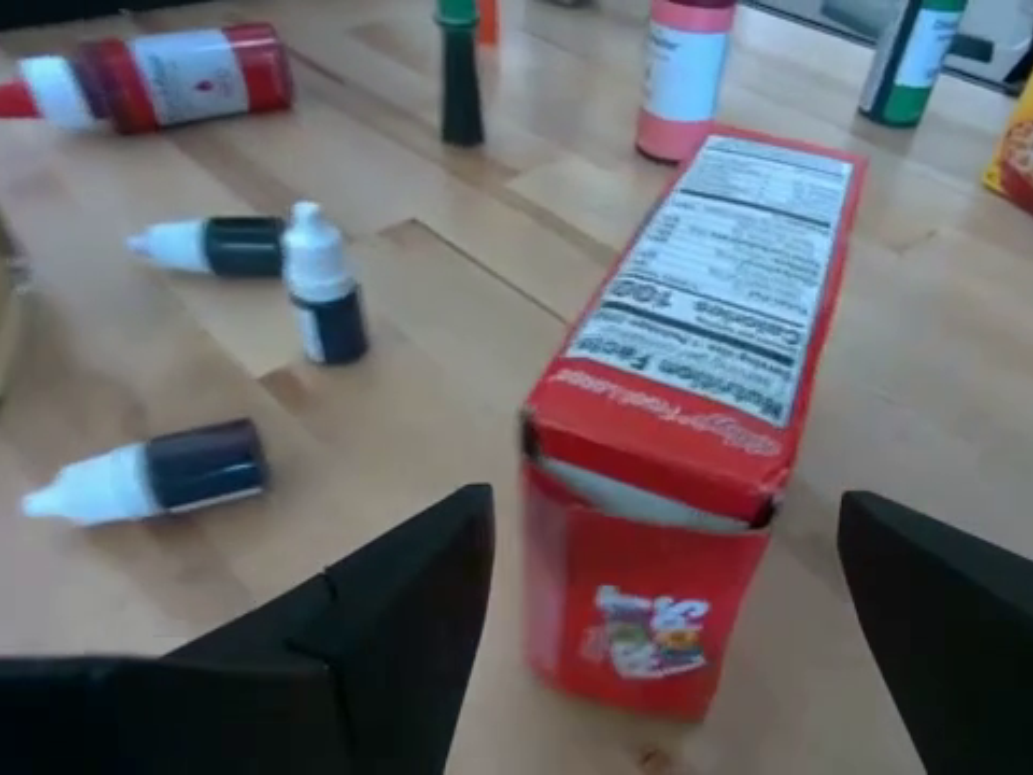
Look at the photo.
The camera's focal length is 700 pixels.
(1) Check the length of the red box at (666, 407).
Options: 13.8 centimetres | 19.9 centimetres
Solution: 13.8 centimetres
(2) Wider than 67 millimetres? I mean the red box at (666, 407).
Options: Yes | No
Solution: No
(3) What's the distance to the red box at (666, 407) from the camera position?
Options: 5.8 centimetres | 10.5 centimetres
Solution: 10.5 centimetres
